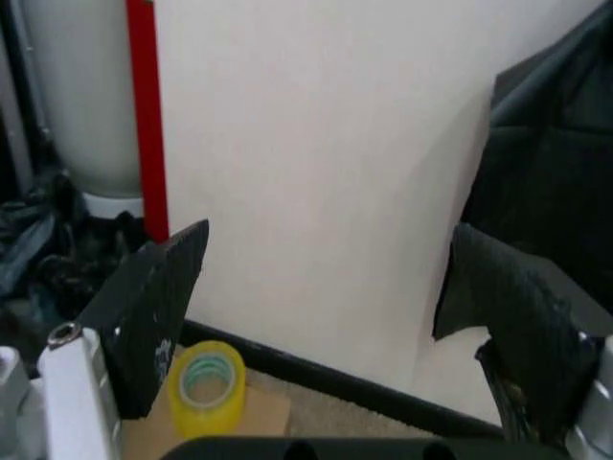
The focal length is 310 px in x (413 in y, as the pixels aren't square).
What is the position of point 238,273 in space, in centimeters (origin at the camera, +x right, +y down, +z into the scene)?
(-12.4, 5.2, 58.4)

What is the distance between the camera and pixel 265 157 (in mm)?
493

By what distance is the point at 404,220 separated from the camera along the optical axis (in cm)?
47.5

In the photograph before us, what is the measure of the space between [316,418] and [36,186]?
776 mm

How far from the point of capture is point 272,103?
46.2 centimetres

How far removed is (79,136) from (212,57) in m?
0.527

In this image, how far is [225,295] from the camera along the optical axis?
609mm

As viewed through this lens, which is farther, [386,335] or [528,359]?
[386,335]

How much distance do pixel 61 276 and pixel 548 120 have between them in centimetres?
85.3

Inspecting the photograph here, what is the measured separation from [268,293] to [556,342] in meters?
0.526

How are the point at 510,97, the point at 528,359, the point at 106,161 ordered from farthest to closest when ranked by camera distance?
the point at 106,161 > the point at 510,97 > the point at 528,359

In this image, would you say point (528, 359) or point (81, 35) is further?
point (81, 35)

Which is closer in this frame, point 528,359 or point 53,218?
point 528,359

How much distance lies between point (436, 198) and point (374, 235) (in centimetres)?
10.1

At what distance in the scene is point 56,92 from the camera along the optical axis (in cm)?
72.6

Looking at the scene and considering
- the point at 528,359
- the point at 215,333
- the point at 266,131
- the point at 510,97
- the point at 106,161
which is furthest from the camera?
the point at 106,161

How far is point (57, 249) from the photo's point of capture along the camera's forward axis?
0.736 metres

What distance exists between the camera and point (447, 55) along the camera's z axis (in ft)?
1.278

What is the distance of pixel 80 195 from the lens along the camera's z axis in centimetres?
83.6

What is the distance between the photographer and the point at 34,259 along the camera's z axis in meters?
0.697

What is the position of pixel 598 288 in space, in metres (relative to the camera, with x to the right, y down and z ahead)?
(0.371, 0.049, 0.390)

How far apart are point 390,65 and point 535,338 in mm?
381

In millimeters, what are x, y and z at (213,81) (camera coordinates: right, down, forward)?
(-141, -178, 472)
